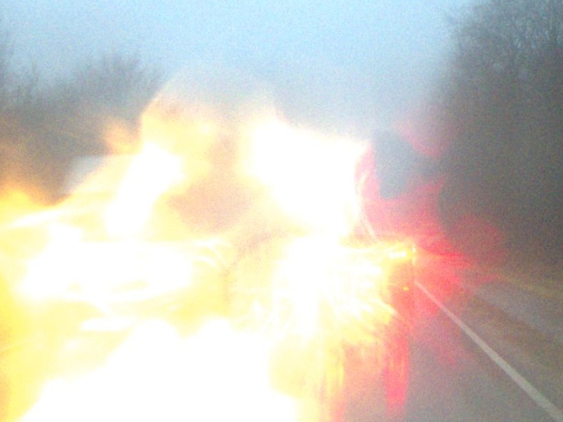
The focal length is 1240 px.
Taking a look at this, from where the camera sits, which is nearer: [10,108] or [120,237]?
[120,237]

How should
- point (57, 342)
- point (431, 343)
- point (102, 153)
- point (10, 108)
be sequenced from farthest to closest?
point (10, 108) > point (431, 343) > point (102, 153) > point (57, 342)

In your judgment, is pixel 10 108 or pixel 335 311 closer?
pixel 335 311

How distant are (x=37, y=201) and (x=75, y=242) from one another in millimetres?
19148

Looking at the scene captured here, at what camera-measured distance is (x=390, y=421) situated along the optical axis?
68.7 ft

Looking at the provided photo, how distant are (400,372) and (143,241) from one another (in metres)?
5.77

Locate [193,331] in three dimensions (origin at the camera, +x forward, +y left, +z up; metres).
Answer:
(17.15, 1.19, -1.58)

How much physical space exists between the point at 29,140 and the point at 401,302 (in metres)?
18.9

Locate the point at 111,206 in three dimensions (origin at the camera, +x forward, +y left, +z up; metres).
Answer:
(18.70, 2.52, 0.06)

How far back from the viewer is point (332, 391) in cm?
2112

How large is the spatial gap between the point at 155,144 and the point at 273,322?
4.13 metres

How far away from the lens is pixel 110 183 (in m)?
18.8

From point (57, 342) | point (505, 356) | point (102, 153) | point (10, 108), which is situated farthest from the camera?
point (10, 108)

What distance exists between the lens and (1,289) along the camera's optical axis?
3298 cm

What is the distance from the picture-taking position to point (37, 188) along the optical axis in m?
36.1

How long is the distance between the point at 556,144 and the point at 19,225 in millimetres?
32939

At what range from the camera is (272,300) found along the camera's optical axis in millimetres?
21313

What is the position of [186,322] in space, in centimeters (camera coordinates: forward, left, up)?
(1710, 129, -146)

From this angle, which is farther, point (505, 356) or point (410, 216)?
point (410, 216)

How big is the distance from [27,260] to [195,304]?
785 inches

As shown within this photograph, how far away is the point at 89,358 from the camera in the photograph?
1697cm

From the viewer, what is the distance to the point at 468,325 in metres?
20.8

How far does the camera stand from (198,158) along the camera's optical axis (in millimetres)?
18885
